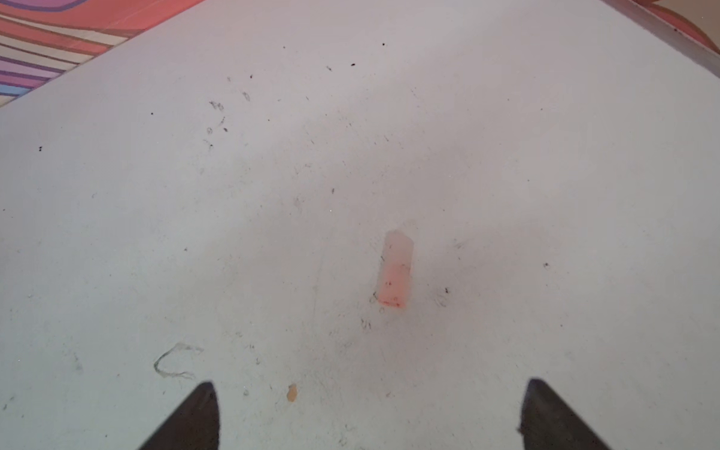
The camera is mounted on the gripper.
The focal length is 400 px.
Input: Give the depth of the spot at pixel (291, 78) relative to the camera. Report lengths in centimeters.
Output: Its depth is about 33.0 centimeters.
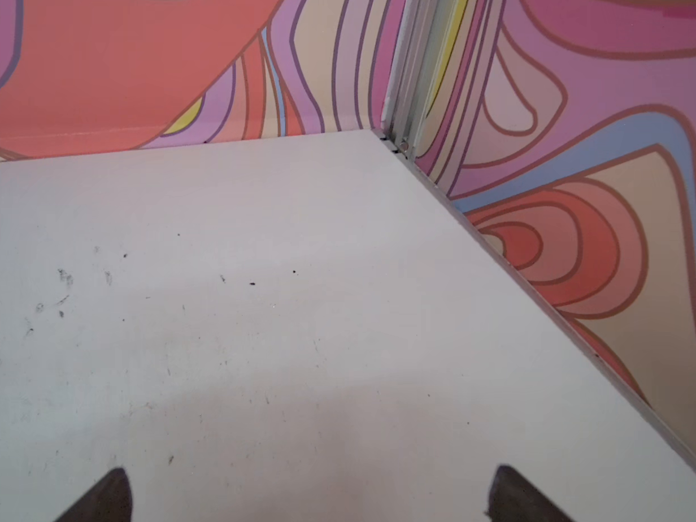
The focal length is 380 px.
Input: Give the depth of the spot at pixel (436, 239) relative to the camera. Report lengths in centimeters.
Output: Its depth is about 31.6 centimeters.
